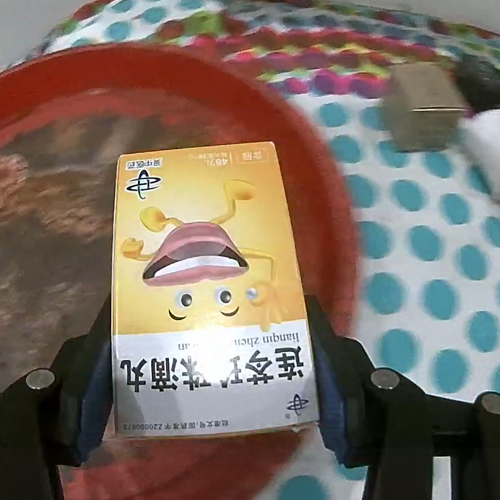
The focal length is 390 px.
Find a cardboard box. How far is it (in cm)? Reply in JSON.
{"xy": [212, 353], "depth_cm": 9.3}
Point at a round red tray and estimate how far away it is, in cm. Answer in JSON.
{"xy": [142, 495], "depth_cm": 14.2}
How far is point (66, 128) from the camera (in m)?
0.28
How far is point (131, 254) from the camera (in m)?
0.11
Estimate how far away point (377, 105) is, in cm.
27.2
